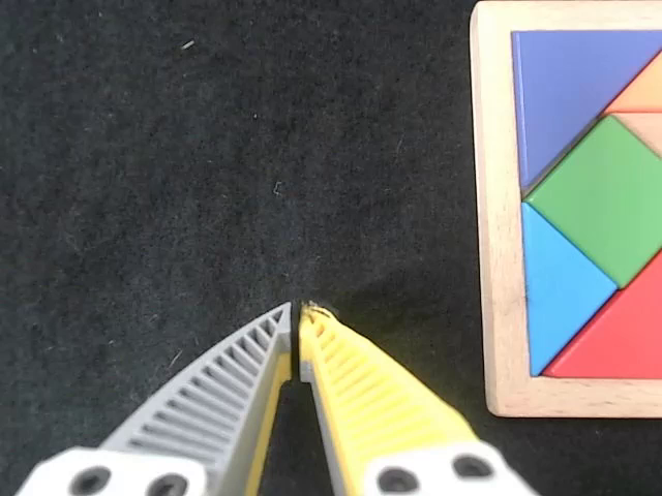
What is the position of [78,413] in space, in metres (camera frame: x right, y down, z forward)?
(-0.068, 0.049, 0.134)

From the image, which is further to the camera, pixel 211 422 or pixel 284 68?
pixel 284 68

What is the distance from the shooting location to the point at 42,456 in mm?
133

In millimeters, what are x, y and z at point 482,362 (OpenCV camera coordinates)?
(45, 33, 131)

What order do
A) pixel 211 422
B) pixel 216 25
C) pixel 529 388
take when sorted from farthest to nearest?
pixel 216 25 > pixel 529 388 > pixel 211 422

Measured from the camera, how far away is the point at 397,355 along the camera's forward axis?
13.2cm

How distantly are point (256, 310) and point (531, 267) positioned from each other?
0.076 m

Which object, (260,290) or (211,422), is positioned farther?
(260,290)

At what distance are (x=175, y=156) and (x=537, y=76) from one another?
106mm

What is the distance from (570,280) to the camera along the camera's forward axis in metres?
0.126

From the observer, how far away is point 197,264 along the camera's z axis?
0.449ft

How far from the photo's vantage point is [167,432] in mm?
81

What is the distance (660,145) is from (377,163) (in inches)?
3.05

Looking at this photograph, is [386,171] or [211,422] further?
[386,171]

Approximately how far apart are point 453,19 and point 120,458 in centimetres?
14.1

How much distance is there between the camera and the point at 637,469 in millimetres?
126

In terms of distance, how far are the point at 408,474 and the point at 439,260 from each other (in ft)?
0.243

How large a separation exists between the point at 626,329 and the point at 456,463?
0.263 feet

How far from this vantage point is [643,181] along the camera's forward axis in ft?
0.416

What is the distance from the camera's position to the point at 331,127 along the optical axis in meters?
0.140

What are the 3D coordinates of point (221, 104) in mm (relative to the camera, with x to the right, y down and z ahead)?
(-30, -41, 142)

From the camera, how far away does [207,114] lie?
0.142m

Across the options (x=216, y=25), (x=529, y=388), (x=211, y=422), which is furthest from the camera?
(x=216, y=25)
